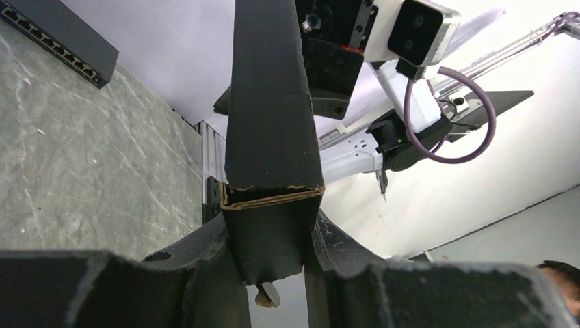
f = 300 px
Question: Give me the depth of the surface at column 38, row 210. [centimeters]
Answer: 30 centimeters.

Question: camera to the surface at column 565, row 158 distance pls
[centimeters]
Answer: 190 centimeters.

Question: What depth would a depth sensor at the camera report for the surface at column 441, row 212? [centimeters]
Answer: 205 centimeters.

Question: Where along the depth axis is the surface at column 490, row 236, counting from the camera? [centimeters]
Answer: 247 centimeters.

Question: The surface at column 542, row 215 and the surface at column 501, row 48: which is further from the camera?
Answer: The surface at column 542, row 215.

Question: Compute the depth of the surface at column 295, row 213 in camera coordinates. [centimeters]
Answer: 8 centimeters.

Question: how far is the surface at column 565, row 158 from the surface at column 38, row 210 in real life
[centimeters]
Answer: 260 centimeters.

